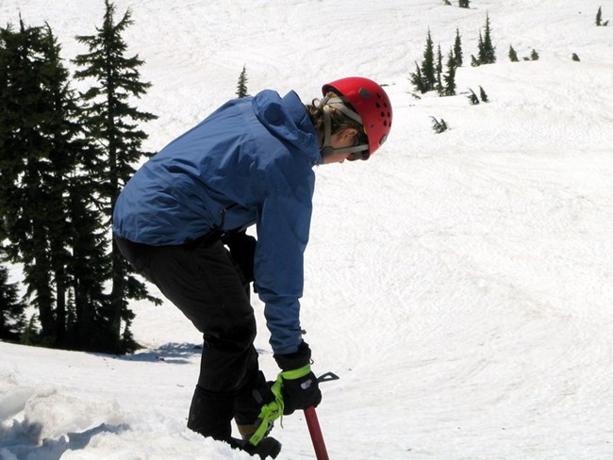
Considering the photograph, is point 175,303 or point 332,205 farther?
point 332,205

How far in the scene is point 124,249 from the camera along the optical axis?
13.7 ft

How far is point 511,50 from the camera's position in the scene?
50594 millimetres

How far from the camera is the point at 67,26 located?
196 feet

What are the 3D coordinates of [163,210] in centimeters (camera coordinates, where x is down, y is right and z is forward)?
(-10, -72, 387)

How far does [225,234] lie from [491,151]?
26726 mm

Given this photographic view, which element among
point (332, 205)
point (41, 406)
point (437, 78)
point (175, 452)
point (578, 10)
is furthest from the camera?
point (578, 10)

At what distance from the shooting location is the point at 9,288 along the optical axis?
2195 cm

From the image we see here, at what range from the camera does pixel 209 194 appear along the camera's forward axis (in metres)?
3.85

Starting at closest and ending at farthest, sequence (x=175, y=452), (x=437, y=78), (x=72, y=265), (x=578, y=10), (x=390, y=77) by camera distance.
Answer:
(x=175, y=452) < (x=72, y=265) < (x=437, y=78) < (x=390, y=77) < (x=578, y=10)

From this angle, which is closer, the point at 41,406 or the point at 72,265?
the point at 41,406

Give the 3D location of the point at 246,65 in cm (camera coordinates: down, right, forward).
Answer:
(-1167, -424, 5406)

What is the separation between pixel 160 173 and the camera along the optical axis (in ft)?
12.9

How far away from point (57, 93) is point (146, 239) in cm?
1668

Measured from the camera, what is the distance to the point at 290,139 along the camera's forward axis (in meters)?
3.74

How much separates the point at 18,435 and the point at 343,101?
231 centimetres

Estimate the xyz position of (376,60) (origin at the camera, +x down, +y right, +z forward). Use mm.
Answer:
(-12520, 5196, 56406)

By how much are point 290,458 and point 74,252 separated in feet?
52.2

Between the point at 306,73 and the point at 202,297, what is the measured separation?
4953cm

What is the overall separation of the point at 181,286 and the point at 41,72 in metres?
16.3

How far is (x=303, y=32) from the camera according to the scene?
203 ft

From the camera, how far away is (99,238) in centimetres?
2031

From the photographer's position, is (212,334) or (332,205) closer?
(212,334)
